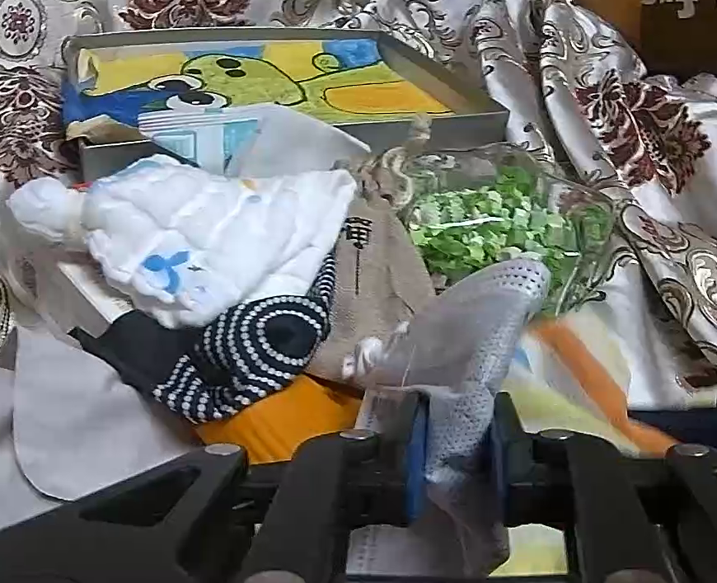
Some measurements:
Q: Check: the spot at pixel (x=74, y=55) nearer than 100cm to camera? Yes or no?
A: yes
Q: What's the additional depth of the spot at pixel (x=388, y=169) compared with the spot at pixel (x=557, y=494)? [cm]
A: About 27.9cm further away.
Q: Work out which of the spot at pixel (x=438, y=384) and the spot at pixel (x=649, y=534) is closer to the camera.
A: The spot at pixel (x=649, y=534), by the look of it.
